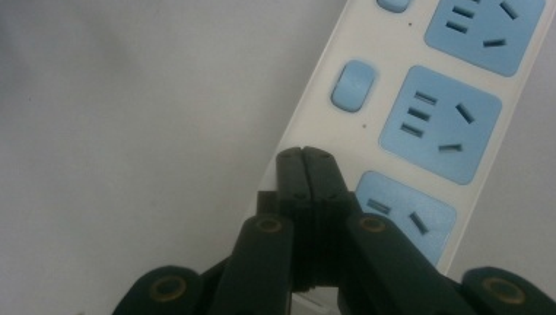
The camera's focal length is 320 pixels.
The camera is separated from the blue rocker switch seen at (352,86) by 11 centimetres.
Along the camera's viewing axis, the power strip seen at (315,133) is 11 centimetres out.
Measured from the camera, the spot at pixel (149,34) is 15 centimetres away.
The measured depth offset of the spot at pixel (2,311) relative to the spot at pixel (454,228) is 3 centimetres.
